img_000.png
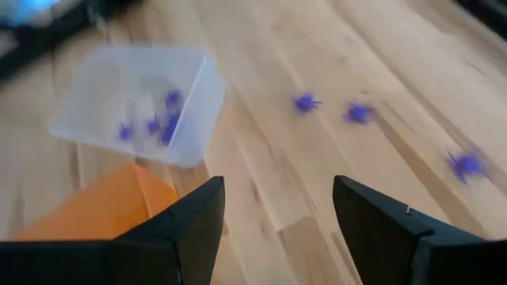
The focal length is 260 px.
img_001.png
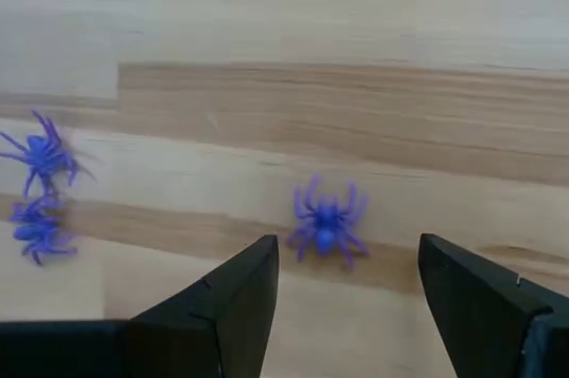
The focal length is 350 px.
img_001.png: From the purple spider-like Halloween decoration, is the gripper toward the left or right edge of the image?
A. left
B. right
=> B
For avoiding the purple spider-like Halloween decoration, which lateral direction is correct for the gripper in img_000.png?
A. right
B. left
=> A
